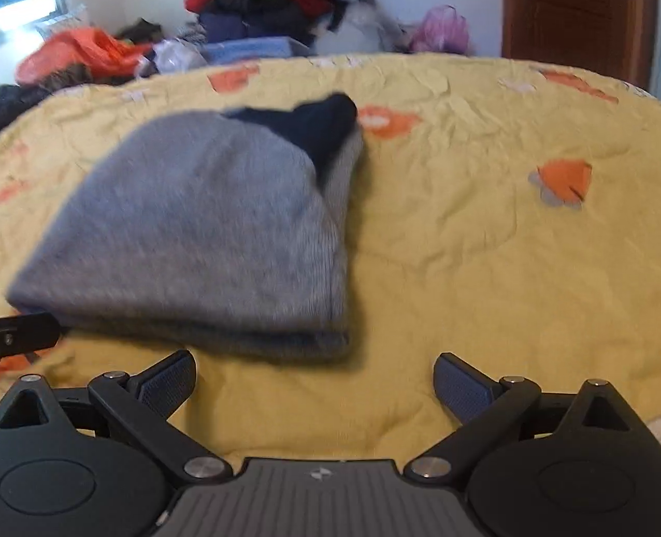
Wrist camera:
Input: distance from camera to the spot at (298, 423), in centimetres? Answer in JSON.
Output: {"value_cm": 14.2}
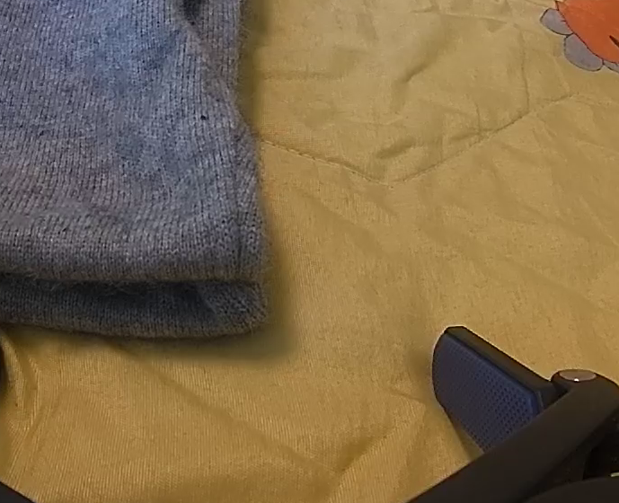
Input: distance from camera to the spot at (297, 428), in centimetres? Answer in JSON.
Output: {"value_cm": 13.9}
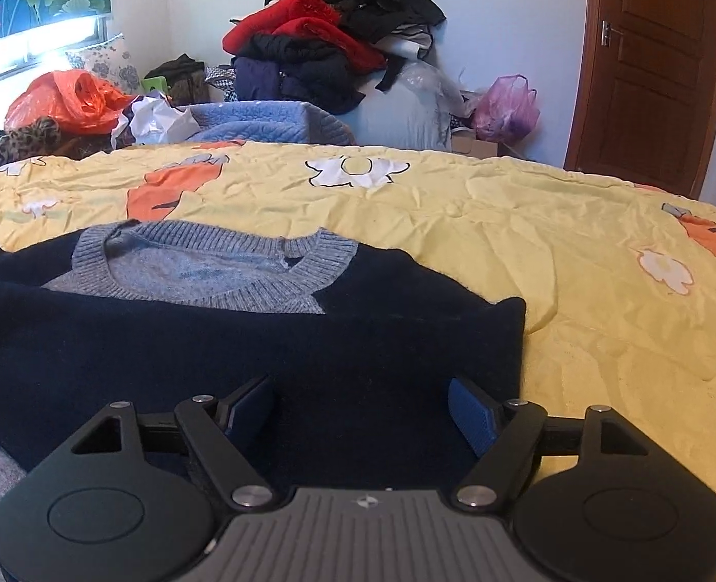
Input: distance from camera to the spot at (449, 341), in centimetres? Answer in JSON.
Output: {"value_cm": 15.6}
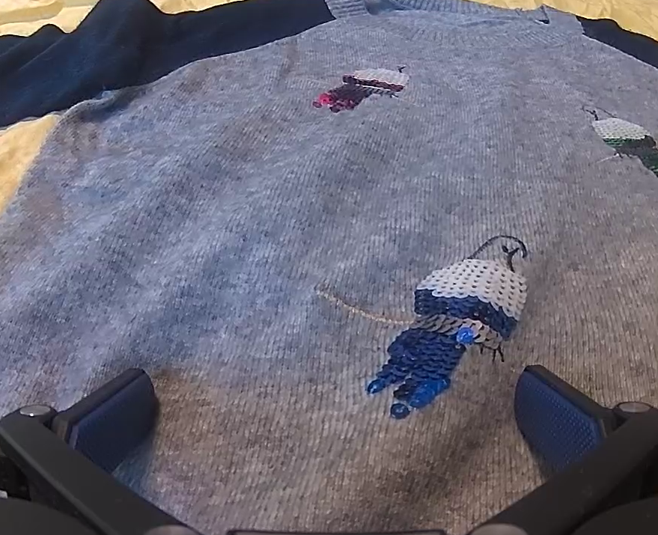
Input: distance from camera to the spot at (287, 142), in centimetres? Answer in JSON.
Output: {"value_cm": 23.6}
